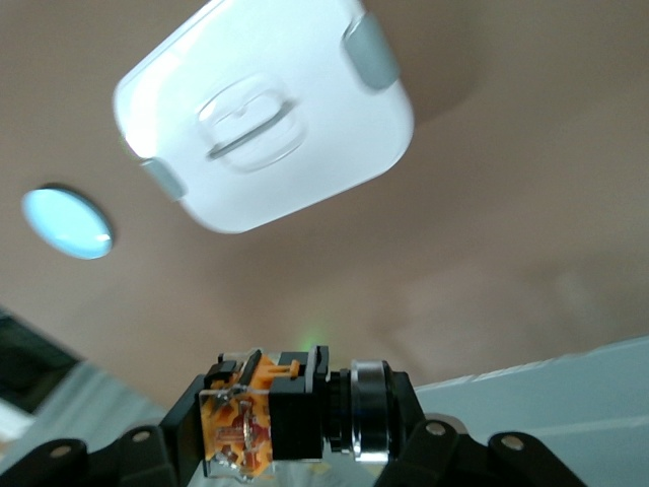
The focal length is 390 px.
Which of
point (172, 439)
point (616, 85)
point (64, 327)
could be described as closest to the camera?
point (172, 439)

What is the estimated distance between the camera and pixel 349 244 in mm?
736

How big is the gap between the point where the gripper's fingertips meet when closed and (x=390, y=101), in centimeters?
32.7

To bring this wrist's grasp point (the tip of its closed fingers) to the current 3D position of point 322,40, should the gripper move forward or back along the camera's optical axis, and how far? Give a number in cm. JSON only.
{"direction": "forward", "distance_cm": 21.5}

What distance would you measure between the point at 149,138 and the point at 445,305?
0.603 m

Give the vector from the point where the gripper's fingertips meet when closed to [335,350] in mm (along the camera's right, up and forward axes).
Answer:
(31, -199, 799)

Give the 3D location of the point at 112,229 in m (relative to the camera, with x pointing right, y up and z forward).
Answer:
(-0.471, 0.034, 0.856)

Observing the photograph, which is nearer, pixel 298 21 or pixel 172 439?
pixel 172 439

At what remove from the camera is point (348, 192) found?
0.664 m

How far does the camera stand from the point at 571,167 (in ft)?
1.822

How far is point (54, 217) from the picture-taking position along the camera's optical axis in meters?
0.864

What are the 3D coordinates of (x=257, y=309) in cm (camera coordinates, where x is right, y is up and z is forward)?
(-16.5, -15.3, 92.8)

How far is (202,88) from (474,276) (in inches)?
21.66

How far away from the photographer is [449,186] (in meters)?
0.615

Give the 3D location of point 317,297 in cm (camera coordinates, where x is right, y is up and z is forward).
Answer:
(-1.9, -11.4, 85.1)

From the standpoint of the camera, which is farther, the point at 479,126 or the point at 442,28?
the point at 479,126

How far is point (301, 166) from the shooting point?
0.473 m

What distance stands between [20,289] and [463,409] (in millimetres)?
1264

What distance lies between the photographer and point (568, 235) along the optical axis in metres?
0.626

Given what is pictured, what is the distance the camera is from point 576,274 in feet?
2.197

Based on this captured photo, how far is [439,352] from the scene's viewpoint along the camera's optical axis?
0.883 meters

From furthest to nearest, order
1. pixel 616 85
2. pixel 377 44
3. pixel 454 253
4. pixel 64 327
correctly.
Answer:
pixel 64 327, pixel 454 253, pixel 616 85, pixel 377 44

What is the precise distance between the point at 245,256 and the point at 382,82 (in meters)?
0.518

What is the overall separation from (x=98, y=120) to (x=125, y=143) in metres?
0.055

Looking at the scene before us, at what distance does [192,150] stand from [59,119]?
15.34 inches

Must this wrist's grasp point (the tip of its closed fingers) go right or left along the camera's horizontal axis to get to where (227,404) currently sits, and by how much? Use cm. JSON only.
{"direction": "left", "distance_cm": 2.2}

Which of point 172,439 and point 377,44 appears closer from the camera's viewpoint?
point 172,439
